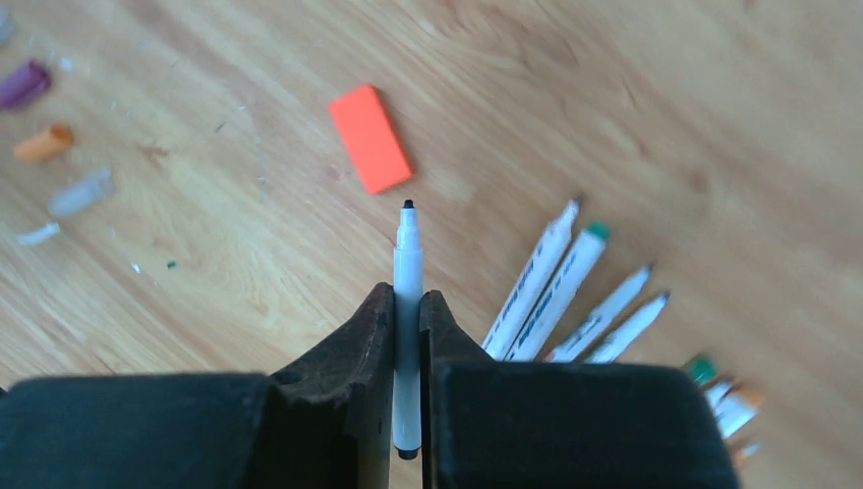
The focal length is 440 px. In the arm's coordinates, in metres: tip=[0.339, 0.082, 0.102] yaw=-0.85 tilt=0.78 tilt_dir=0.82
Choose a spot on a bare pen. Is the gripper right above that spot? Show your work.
Bare pen: pixel (408, 245)
Spot straight below the gripper: (433, 260)
Error right in the picture ≈ 0.003 m
Error up in the picture ≈ 0.019 m
Picture right, in the arm's axes = (cos(yaw), sin(yaw)) = (cos(-0.85), sin(-0.85)) = (0.660, -0.751)
Picture up, in the arm's axes = (-sin(yaw), cos(yaw)) = (0.751, 0.660)
Move = error right × picture right + error up × picture up = 0.003 × (0.660, -0.751) + 0.019 × (0.751, 0.660) = (0.016, 0.010) m
New position = tip + move = (0.339, 0.082) + (0.016, 0.010) = (0.355, 0.092) m
Distance to move = √(0.016² + 0.010²) = 0.019 m
Lined up (within 0.02 m)? 0.019 < 0.02, so yes
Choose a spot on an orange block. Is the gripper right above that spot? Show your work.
Orange block: pixel (370, 138)
Spot straight below the gripper: (433, 260)
Error right in the picture ≈ -0.029 m
Error up in the picture ≈ 0.063 m
Picture right, in the arm's axes = (cos(yaw), sin(yaw)) = (cos(-0.85), sin(-0.85)) = (0.660, -0.751)
Picture up, in the arm's axes = (-sin(yaw), cos(yaw)) = (0.751, 0.660)
Move = error right × picture right + error up × picture up = -0.029 × (0.660, -0.751) + 0.063 × (0.751, 0.660) = (0.028, 0.063) m
New position = tip + move = (0.339, 0.082) + (0.028, 0.063) = (0.367, 0.145) m
Distance to move = √(0.028² + 0.063²) = 0.069 m
Lined up (within 0.02 m)? 0.069 ≥ 0.02, so no
